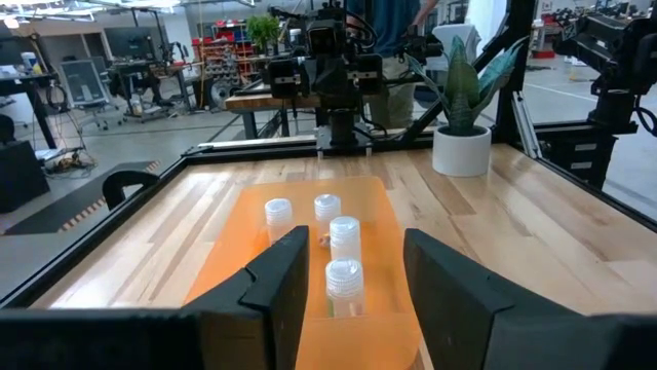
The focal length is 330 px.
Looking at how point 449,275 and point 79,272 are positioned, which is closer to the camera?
point 449,275

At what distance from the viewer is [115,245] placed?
0.467 metres

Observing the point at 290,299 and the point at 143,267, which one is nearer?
the point at 290,299

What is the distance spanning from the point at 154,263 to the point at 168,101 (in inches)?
194.82

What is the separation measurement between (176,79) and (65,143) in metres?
1.622

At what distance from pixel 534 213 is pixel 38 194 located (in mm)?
3793

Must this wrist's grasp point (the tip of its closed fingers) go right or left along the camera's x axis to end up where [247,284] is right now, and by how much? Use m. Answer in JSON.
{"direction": "left", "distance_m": 0.027}

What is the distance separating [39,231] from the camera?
2292 millimetres

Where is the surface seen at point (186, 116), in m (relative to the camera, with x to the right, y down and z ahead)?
(-2.116, -1.037, 4.835)

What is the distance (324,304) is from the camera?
1.095 ft

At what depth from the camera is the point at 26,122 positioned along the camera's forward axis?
11.951 ft

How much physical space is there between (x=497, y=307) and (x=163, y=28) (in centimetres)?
523.0

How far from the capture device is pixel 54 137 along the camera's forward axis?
3.917 m

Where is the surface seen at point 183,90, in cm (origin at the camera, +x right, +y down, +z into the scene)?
(-201.2, -131.5, 449.8)

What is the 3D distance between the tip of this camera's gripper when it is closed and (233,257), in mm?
294

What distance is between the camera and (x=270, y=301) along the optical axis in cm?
6.6

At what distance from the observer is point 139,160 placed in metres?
3.182

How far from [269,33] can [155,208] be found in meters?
1.808

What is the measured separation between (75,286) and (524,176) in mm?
677

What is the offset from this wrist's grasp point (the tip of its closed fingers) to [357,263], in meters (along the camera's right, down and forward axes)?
(0.013, 0.048, 0.184)

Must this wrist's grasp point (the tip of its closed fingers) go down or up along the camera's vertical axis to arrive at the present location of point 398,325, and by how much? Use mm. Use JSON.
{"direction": "down", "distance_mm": 78}

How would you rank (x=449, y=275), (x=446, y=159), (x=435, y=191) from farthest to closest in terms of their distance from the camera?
1. (x=446, y=159)
2. (x=435, y=191)
3. (x=449, y=275)

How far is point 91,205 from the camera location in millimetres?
2637

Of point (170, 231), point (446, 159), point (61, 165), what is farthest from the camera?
point (61, 165)

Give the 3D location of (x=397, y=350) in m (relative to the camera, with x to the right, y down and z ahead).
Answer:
(0.049, 0.121, 0.244)

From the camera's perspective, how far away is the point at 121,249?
0.458 meters

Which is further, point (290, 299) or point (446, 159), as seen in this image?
point (446, 159)
